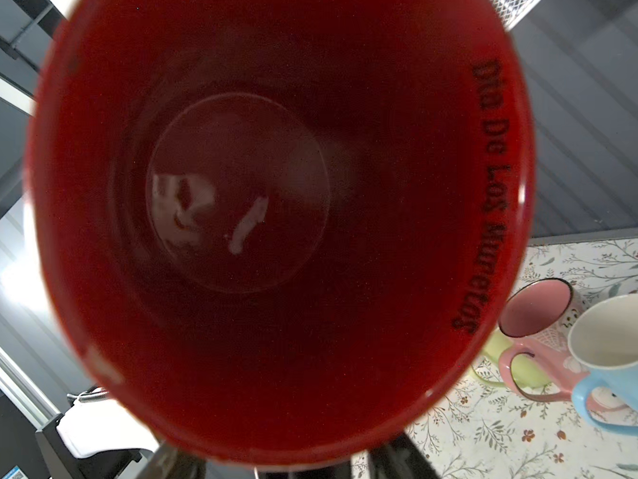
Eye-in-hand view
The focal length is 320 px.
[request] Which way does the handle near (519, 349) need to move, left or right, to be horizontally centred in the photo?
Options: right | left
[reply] left
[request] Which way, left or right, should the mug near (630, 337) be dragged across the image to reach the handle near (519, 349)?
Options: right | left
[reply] left
